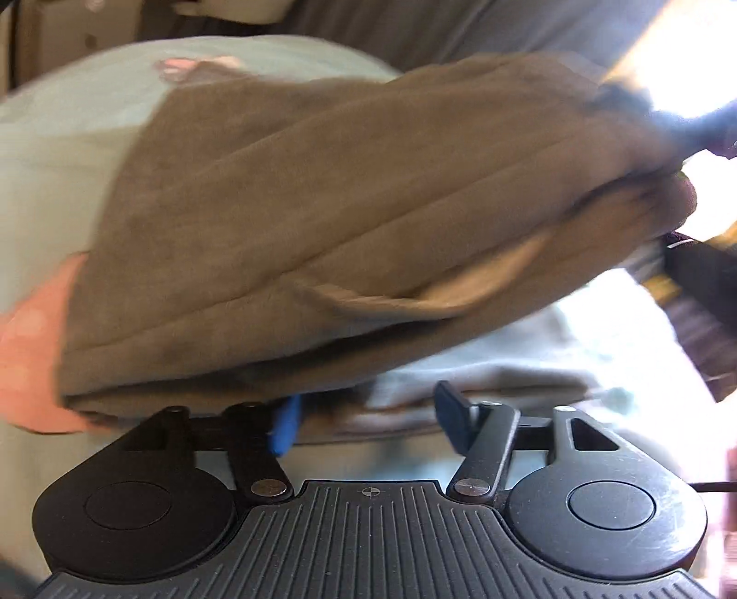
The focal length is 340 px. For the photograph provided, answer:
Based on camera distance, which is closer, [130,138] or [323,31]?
[130,138]

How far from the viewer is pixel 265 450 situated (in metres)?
0.076

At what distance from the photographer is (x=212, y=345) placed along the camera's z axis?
101 mm

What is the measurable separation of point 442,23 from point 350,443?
4.777ft

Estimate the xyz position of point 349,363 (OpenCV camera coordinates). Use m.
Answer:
(-0.006, 0.018, 0.115)

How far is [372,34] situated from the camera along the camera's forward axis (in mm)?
1142

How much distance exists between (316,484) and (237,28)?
66.73 inches

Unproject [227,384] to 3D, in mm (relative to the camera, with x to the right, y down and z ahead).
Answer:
(-52, 28, 120)

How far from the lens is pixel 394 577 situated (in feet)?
0.135

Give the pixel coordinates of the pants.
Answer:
(350, 217)

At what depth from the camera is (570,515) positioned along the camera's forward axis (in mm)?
49

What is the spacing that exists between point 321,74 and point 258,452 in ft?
1.803

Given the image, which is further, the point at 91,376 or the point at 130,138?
the point at 130,138

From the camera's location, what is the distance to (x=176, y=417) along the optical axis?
0.280ft

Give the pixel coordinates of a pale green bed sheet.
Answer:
(60, 152)

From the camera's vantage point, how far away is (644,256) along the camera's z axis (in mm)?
1113

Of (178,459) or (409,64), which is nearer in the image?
(178,459)

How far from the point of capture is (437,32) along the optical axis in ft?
3.335

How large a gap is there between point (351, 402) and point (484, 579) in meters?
0.115
